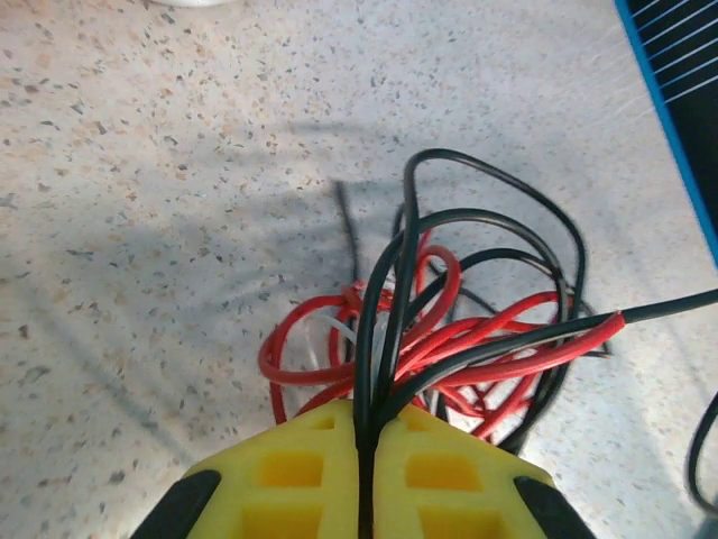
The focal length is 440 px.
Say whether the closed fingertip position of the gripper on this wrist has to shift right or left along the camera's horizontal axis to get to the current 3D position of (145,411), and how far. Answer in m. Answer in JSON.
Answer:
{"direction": "left", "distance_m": 0.066}

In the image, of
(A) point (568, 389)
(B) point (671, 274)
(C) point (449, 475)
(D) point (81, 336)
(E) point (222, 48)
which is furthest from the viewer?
(B) point (671, 274)

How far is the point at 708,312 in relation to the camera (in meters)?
0.400

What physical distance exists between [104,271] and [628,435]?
1.003 feet

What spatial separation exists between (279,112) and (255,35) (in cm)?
3.7

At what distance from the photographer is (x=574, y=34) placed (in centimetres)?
38.4

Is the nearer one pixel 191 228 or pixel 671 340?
pixel 191 228

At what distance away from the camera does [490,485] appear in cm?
6.1

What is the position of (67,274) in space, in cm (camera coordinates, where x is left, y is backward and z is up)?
(8.6, -12.8, -0.2)

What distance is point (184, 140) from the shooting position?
0.158 metres

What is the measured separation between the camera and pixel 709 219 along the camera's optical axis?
493 millimetres

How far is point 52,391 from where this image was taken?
119mm

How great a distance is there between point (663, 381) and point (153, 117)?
0.366 meters

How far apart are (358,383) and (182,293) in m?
0.087

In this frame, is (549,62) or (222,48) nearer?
(222,48)

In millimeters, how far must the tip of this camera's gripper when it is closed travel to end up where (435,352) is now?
29

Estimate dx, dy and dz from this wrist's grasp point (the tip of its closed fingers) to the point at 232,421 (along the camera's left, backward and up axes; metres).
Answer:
(0.043, -0.051, -0.016)

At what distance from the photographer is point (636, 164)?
39.1 centimetres

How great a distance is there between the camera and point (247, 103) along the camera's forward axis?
6.97 inches

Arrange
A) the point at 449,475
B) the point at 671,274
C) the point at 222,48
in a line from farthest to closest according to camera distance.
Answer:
the point at 671,274 → the point at 222,48 → the point at 449,475

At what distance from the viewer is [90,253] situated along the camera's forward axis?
5.22 inches

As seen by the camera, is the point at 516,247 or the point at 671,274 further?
the point at 671,274

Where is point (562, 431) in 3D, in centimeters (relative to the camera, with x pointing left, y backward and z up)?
(-11.2, -23.9, -9.0)

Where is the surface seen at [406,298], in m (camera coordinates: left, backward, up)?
(-0.010, -0.089, -0.006)

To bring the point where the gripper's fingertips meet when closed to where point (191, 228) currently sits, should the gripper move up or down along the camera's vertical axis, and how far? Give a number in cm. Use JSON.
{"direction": "up", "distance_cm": 4.8}

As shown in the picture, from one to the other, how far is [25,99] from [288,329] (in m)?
0.109

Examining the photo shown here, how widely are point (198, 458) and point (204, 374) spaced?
2.6cm
